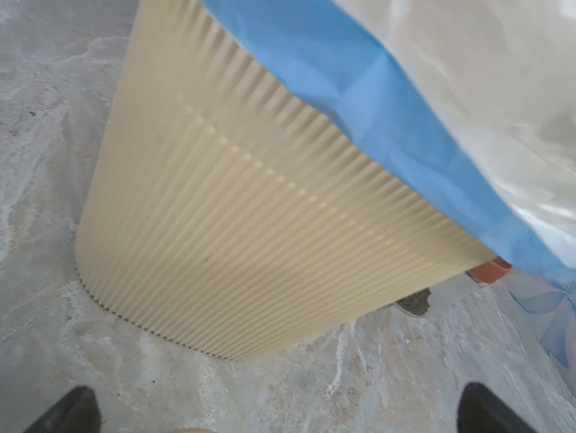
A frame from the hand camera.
> Quick sanity check: is the tall cream ribbed bin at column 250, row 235 closer than 22 centimetres to the end effector tips?
Yes
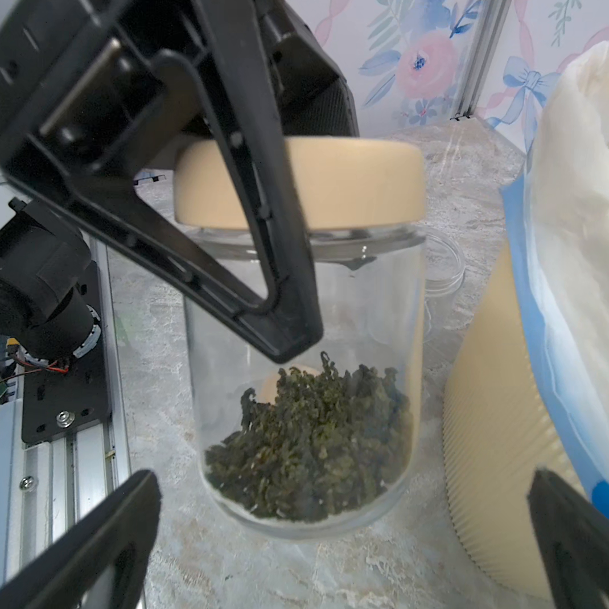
> Quick sanity check: is the tan lid closer than 10 centimetres to the end effector tips?
Yes
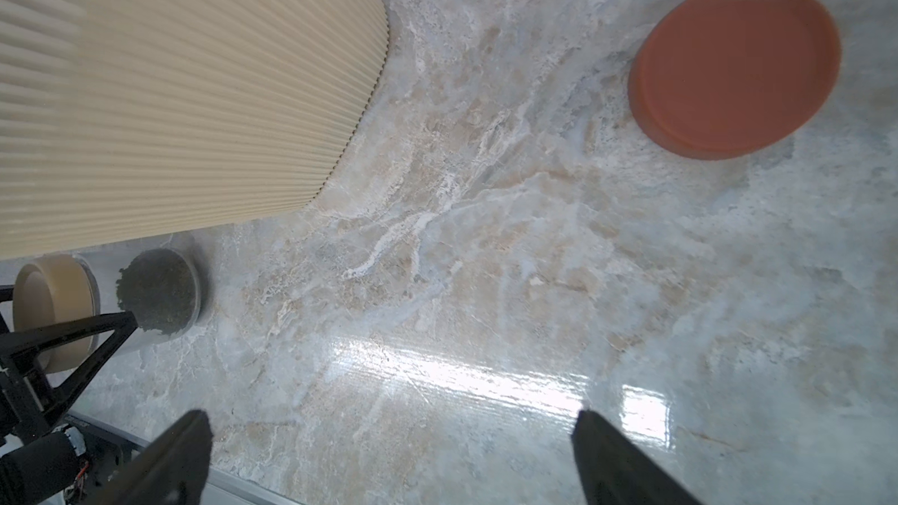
> Quick sanity check: is the reddish-brown lid closer than 55 centimetres to the end effector tips?
Yes
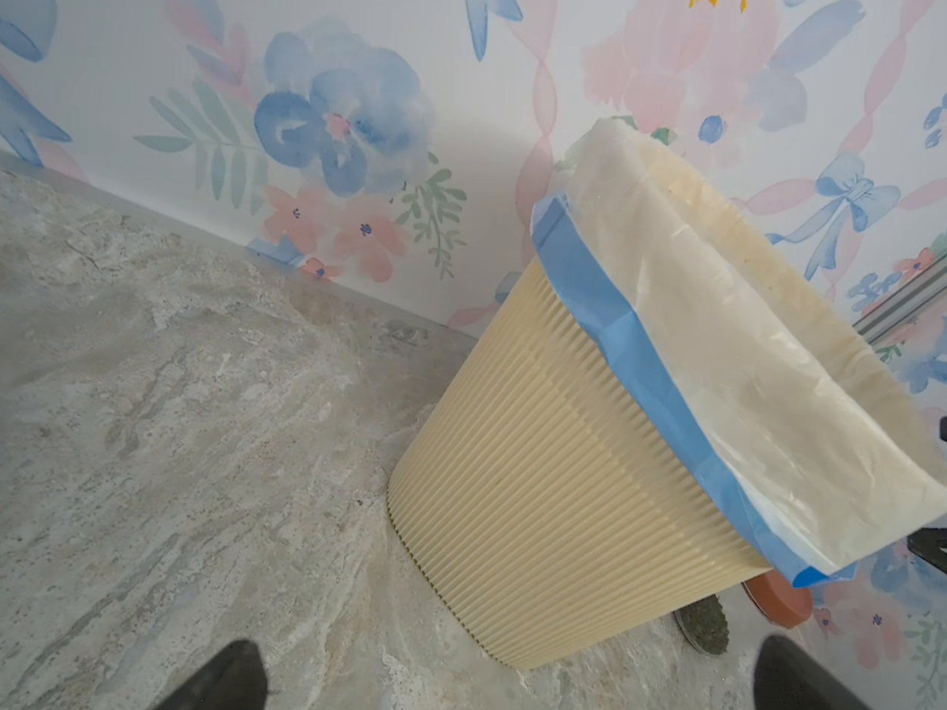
> Quick sanity check: is the tall cream ribbed bin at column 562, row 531 closer than 10 centimetres to the end effector tips?
No
